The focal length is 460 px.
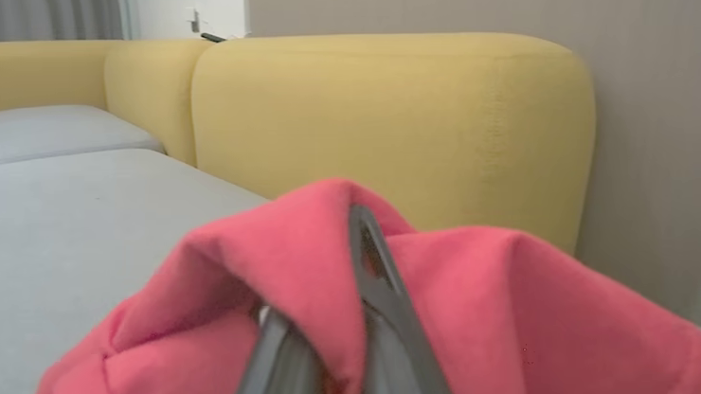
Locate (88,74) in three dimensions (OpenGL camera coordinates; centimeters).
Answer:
(-131.0, 61.4, -224.9)

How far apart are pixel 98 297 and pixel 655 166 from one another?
0.835 metres

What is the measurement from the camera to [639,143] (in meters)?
0.757

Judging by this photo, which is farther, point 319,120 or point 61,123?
point 61,123

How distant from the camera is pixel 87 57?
222.8 centimetres

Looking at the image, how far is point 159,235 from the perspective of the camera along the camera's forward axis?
0.719 meters

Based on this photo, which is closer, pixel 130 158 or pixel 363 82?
pixel 363 82

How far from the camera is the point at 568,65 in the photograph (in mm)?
706

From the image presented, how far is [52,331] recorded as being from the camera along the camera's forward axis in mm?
493

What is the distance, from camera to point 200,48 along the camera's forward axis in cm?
146.1

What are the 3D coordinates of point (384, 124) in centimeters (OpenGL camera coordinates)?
(5.5, 11.9, -75.9)

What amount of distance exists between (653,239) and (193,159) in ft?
4.195

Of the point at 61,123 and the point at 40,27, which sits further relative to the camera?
the point at 40,27

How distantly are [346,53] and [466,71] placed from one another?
28.8 centimetres

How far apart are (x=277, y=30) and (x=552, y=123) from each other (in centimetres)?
113.6

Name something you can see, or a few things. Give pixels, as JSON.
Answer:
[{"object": "cloth", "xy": [537, 351]}]

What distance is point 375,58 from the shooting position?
0.798m

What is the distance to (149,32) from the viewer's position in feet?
8.466
